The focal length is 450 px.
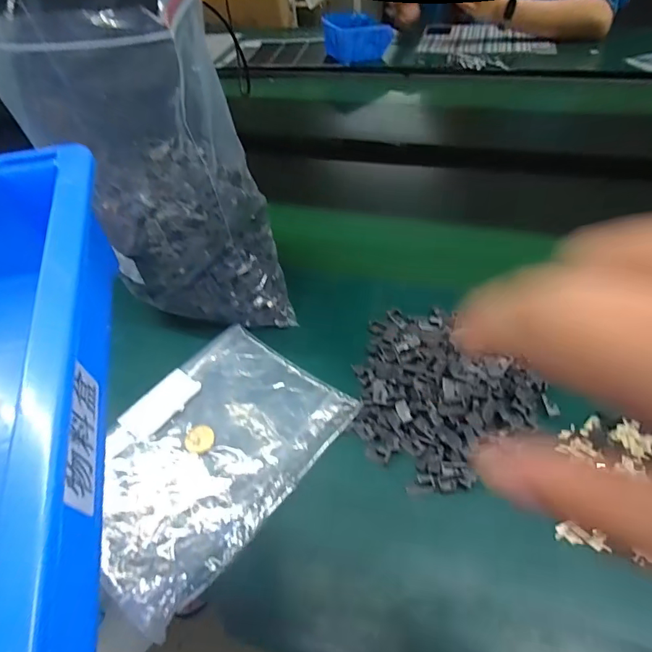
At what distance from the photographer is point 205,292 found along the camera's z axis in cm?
44.3

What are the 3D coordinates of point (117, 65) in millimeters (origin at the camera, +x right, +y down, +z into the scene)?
(-125, -156, 271)

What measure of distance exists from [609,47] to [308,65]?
0.639m

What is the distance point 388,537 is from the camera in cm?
32.8

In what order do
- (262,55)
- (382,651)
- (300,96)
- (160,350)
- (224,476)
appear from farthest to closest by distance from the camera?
(262,55), (300,96), (160,350), (224,476), (382,651)

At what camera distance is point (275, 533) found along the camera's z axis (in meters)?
0.340

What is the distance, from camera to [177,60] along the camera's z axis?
0.284 meters

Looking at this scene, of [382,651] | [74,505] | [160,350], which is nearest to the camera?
[74,505]

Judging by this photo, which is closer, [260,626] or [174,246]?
[260,626]

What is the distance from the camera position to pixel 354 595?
12.40 inches

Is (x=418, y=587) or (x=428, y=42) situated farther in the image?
(x=428, y=42)

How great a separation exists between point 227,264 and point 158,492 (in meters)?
0.211

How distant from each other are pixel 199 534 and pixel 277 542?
6.1 centimetres

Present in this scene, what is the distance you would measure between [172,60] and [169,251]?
156 millimetres

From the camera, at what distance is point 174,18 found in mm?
269

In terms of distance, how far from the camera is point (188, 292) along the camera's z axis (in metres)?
0.441

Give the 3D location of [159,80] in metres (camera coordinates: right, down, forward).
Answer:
(-0.106, -0.156, 0.288)

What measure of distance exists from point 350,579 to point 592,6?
47.24 inches

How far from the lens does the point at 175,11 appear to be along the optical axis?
0.270 meters

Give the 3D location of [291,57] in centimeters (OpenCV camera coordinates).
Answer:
(-8.2, -63.6, 107.1)

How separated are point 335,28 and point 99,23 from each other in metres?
0.876

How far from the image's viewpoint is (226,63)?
107.4 centimetres

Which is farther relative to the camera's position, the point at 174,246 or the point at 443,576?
the point at 174,246
